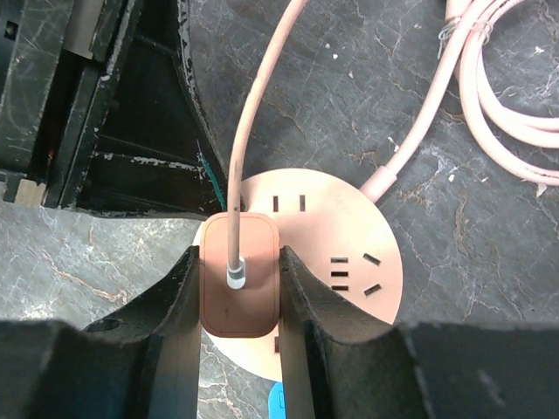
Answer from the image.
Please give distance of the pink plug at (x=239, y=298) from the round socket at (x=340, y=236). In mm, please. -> 68 mm
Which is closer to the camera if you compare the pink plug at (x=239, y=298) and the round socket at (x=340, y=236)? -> the pink plug
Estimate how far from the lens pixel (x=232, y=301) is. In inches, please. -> 5.0 in
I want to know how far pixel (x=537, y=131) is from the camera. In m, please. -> 0.190 m
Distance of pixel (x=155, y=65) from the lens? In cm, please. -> 12.1 cm
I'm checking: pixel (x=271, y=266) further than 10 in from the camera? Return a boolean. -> false
